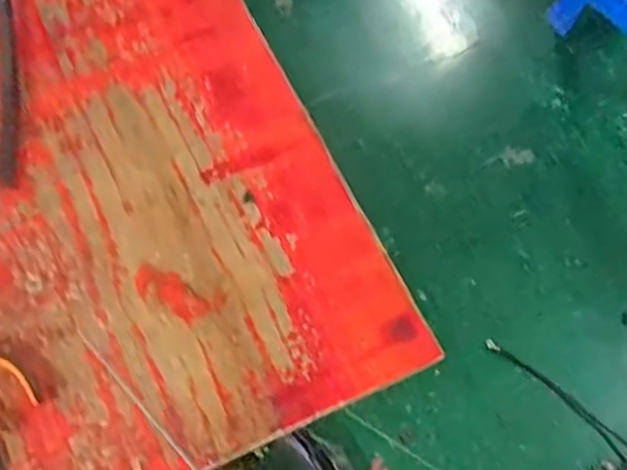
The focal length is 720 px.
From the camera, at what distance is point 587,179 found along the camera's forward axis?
1.581m

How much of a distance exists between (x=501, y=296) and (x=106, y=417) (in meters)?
1.009

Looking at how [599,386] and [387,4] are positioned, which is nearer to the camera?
[599,386]

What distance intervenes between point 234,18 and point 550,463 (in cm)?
99.8

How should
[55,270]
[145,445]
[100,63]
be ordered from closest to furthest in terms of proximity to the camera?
1. [145,445]
2. [55,270]
3. [100,63]

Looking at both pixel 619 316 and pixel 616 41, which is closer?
pixel 619 316

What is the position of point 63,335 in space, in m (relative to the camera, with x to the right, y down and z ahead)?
(-0.228, 0.093, 0.649)

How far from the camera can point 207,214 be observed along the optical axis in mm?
713

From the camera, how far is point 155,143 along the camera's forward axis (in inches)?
29.47

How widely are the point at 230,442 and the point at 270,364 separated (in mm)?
80

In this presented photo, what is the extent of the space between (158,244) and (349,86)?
1182mm

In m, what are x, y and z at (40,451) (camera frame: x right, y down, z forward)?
(-0.235, 0.187, 0.602)

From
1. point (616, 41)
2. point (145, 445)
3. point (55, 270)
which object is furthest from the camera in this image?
point (616, 41)

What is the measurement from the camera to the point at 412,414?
135.7cm

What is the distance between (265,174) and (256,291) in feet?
0.417

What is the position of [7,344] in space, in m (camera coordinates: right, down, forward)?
(-0.276, 0.100, 0.641)

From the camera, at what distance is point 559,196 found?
155.9 centimetres

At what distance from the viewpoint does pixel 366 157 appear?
1.525 meters

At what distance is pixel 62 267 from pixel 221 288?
0.505 ft

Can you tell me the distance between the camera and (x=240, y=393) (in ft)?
2.079

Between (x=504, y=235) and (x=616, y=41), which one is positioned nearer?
(x=504, y=235)

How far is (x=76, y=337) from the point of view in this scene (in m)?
0.649

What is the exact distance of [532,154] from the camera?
159.2 centimetres
